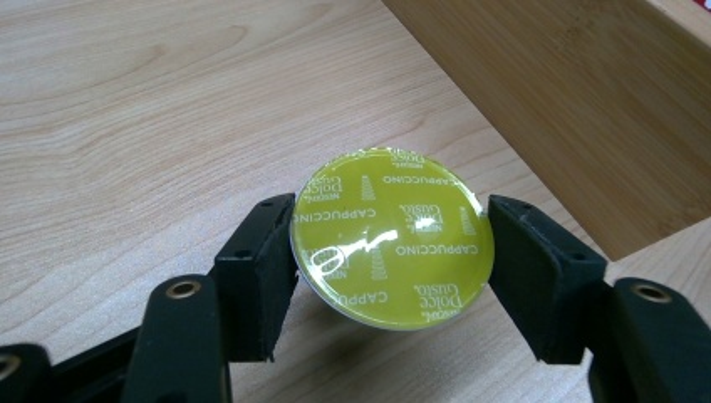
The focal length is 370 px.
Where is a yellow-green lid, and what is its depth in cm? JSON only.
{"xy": [393, 239], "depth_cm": 7.9}
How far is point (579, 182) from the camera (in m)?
0.142
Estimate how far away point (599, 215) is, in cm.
14.0
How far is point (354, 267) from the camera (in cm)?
7.5
